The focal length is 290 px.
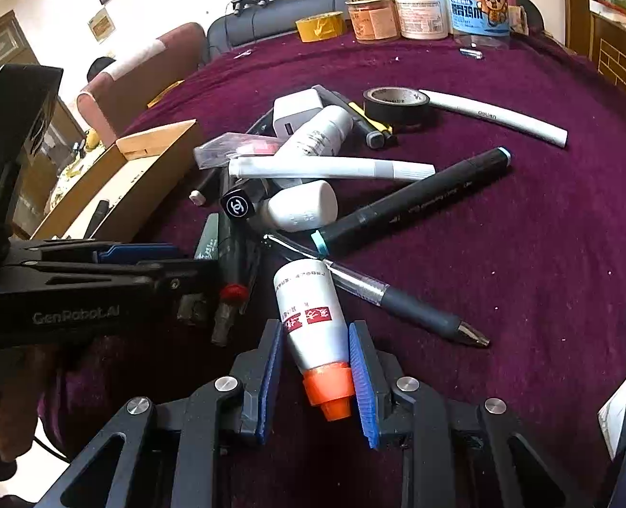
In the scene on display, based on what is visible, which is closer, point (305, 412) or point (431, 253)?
point (305, 412)

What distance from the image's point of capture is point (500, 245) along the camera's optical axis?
0.139m

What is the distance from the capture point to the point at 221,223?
175mm

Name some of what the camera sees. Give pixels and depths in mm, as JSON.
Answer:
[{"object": "black square cap", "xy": [237, 205], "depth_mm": 164}, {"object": "grey grip", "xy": [394, 296], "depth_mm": 132}, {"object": "orange nozzle cap", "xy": [328, 383], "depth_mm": 102}]

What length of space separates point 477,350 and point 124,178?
1.366 ft

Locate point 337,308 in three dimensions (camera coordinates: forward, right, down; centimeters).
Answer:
(12.3, 1.0, 2.3)

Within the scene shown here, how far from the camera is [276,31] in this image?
49.10 inches

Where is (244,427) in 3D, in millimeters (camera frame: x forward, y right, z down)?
(64, -18, 44)

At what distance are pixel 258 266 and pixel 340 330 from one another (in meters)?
0.076

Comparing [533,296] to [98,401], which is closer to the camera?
[533,296]

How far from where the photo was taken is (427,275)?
142 mm

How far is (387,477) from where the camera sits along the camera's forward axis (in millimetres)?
91

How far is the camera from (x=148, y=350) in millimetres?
159

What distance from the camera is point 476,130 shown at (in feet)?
0.664

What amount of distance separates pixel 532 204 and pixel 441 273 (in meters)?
0.085

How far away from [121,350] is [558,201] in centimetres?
31.3

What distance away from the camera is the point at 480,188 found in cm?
16.6

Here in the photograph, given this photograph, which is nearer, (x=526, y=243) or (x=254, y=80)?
(x=526, y=243)
